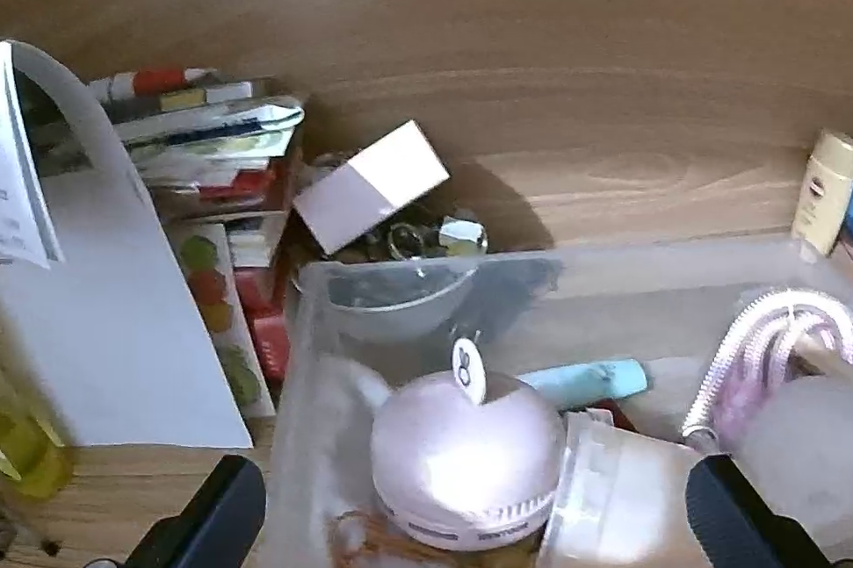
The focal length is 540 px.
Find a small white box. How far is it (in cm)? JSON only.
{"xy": [369, 186], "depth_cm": 25.0}
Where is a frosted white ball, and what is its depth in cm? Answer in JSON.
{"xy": [820, 454], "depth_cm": 15.8}
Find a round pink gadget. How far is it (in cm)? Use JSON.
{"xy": [466, 454], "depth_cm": 14.5}
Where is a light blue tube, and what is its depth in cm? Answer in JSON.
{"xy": [592, 382], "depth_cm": 25.8}
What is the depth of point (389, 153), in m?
0.245
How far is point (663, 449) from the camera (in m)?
0.171
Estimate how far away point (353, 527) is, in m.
0.151
